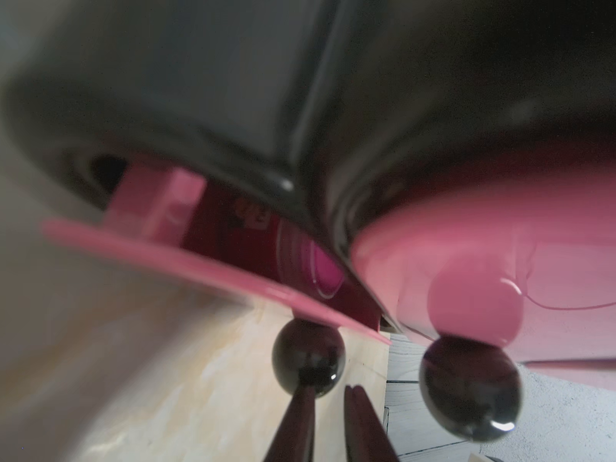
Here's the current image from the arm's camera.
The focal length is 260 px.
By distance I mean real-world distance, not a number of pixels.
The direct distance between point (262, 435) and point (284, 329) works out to 8.3 cm.
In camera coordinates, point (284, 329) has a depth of 10.1 cm.
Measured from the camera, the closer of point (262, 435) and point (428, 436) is point (262, 435).
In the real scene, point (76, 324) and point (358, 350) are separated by 31.8 cm, point to point.
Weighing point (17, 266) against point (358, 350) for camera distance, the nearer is point (17, 266).
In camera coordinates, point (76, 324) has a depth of 6.4 cm.
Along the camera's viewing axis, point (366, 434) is 6.3 cm out.
